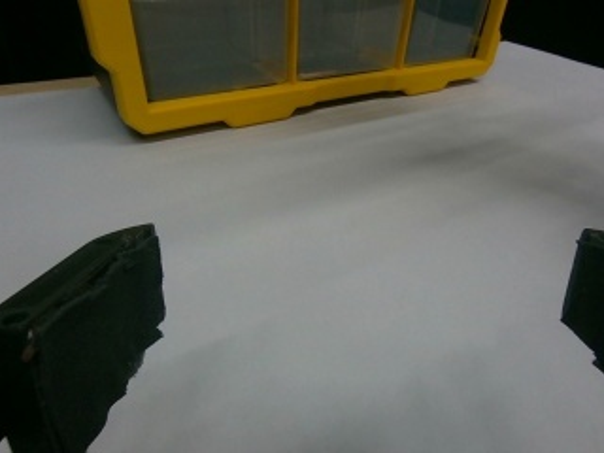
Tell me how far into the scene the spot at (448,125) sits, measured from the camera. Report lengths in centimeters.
around 35 centimeters

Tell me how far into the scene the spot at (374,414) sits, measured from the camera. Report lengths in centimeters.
around 14 centimeters

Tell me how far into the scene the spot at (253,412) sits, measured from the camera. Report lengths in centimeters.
around 14 centimeters

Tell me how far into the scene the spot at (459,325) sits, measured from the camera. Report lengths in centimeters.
around 18 centimeters

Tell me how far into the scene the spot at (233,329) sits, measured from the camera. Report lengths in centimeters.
around 17 centimeters

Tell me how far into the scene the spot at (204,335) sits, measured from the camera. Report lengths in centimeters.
around 17 centimeters

